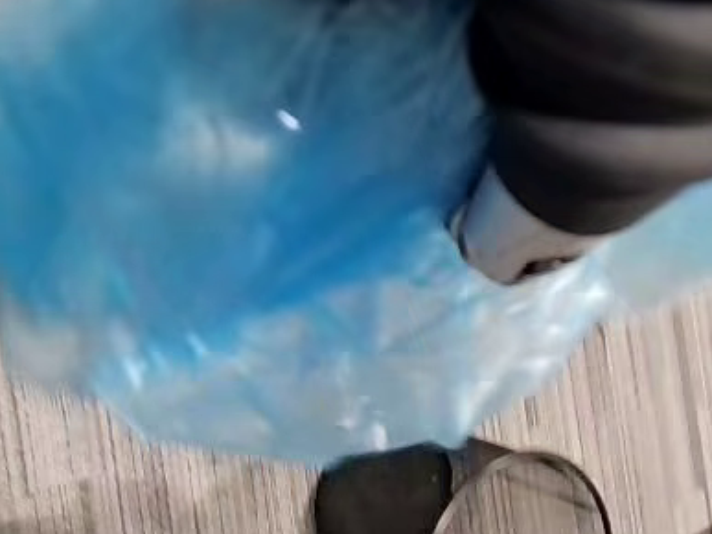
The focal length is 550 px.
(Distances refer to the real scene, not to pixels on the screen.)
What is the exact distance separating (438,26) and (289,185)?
0.034 meters

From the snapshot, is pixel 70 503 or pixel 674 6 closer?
pixel 674 6

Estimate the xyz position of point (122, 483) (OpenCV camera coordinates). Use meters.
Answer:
(-0.221, 0.205, 0.590)

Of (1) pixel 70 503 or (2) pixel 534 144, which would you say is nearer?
(2) pixel 534 144

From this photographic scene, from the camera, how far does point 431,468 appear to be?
0.598 metres

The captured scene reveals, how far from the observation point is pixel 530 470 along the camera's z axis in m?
0.579

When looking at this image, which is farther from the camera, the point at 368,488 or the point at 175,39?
the point at 368,488

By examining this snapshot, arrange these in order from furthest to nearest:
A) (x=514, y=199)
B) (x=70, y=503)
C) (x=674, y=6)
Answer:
(x=70, y=503), (x=514, y=199), (x=674, y=6)

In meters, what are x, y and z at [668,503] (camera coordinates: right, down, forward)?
(0.545, 0.410, 0.946)

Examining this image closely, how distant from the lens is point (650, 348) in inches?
36.89

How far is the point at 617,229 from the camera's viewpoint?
0.065 metres

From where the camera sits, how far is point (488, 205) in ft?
0.234

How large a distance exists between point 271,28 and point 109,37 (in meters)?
0.024

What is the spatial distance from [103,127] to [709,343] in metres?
1.196

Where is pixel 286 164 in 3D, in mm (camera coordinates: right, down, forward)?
(-10, -16, 86)

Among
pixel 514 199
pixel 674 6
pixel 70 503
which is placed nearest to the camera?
pixel 674 6

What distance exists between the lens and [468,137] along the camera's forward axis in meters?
0.075

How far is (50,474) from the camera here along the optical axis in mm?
566

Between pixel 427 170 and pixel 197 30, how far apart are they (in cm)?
3.7

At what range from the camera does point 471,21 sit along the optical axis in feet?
0.195

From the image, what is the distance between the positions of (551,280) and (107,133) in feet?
0.245

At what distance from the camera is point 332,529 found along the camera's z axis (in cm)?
64.9
